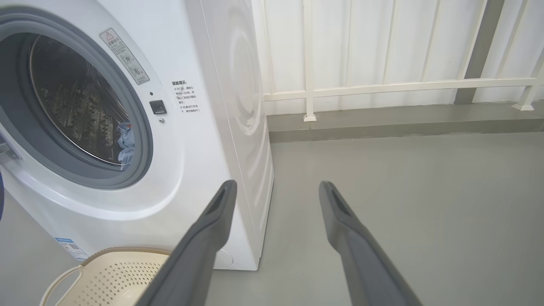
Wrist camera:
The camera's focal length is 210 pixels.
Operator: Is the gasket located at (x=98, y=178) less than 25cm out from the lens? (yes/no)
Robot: No
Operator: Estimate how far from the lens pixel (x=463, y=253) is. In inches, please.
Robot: Its depth is about 19in.
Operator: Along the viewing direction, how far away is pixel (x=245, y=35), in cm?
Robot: Its depth is about 47cm.
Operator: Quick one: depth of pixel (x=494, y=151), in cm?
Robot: Maybe 78cm.
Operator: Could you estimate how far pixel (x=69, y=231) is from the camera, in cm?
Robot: Around 52cm.
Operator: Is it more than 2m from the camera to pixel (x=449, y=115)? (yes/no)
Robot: No
